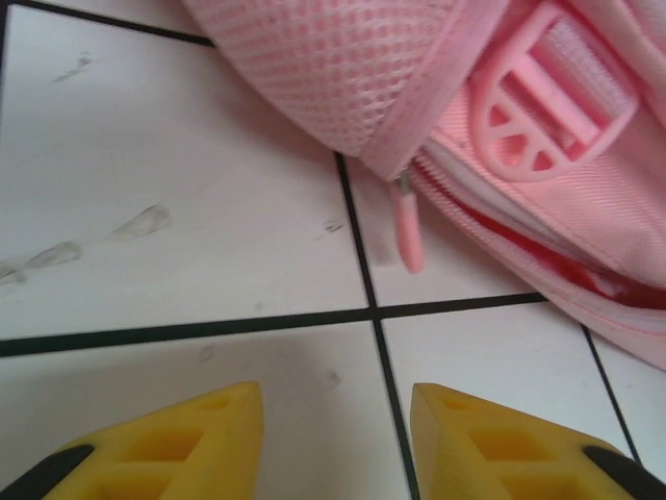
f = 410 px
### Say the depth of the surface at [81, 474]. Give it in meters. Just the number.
0.058

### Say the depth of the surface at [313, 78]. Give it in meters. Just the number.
0.091

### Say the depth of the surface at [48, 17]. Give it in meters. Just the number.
0.119

